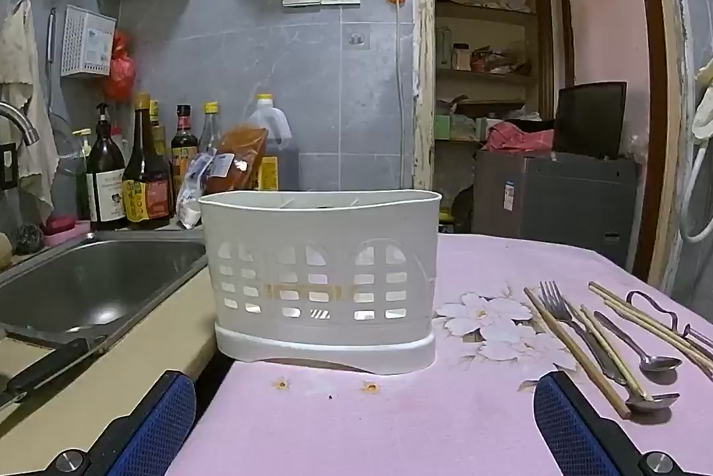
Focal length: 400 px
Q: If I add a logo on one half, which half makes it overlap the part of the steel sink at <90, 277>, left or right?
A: left
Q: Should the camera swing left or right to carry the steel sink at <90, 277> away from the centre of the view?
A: right
